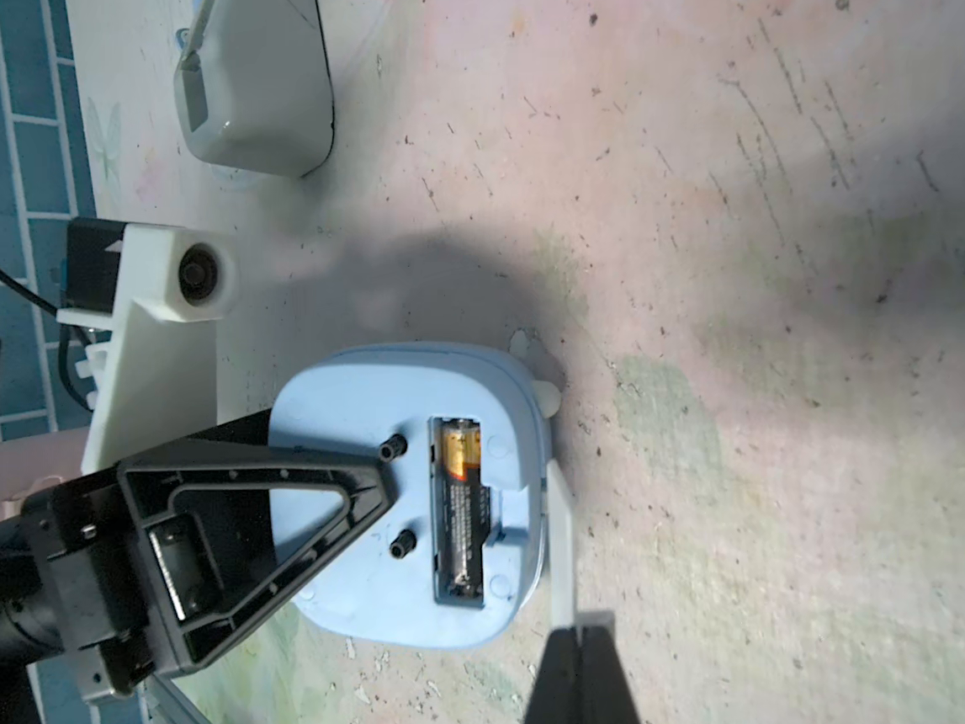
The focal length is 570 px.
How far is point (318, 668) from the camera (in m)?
0.350
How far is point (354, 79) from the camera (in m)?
0.263
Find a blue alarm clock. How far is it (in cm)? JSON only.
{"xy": [355, 408], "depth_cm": 18.6}
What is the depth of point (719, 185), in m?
0.161
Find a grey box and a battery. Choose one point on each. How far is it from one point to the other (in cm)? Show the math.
Grey box: at (266, 39), depth ~ 25.6 cm
Battery: at (464, 503), depth ~ 17.6 cm
Difference across the image ~ 20.1 cm
Depth difference = 25.6 - 17.6 = 8.0 cm
Straight-line distance = sqrt(difference across the image**2 + depth difference**2) = sqrt(20.1**2 + 8.0**2) = 21.6 cm
